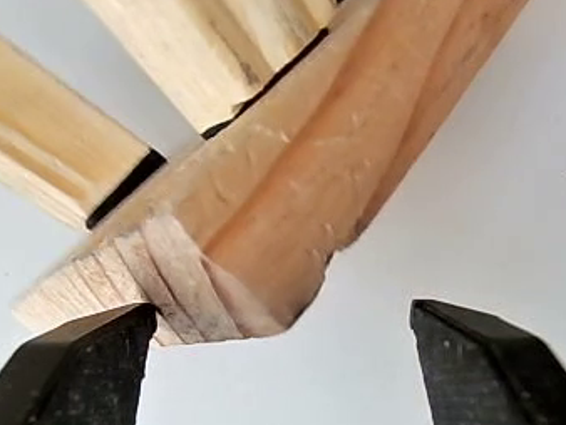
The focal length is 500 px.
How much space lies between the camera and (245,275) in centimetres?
8.5

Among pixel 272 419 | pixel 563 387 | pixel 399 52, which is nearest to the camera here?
pixel 563 387

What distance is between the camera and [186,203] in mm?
86

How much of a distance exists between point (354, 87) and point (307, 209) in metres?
0.026

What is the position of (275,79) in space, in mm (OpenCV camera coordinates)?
(-2, -26, 104)

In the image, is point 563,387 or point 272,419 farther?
point 272,419

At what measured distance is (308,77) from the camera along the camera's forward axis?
0.100m

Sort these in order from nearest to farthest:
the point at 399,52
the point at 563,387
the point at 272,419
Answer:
the point at 563,387 < the point at 399,52 < the point at 272,419

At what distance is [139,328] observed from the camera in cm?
8.7

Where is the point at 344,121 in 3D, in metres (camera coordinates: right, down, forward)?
(0.011, -0.017, 0.098)

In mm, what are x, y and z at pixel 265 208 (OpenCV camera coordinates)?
(-3, -1, 89)

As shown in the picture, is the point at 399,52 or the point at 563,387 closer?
the point at 563,387

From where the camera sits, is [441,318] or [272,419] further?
[272,419]

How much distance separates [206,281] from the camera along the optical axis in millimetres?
87

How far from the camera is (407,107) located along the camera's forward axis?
106 mm

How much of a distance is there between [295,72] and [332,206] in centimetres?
2.8

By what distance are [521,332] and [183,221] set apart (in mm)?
55

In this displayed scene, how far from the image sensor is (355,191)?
9.7cm

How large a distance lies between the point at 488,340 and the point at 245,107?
2.45 inches

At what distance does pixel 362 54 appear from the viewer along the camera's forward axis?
0.104 meters

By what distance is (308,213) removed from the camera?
3.60 inches

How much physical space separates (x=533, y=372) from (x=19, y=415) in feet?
0.213
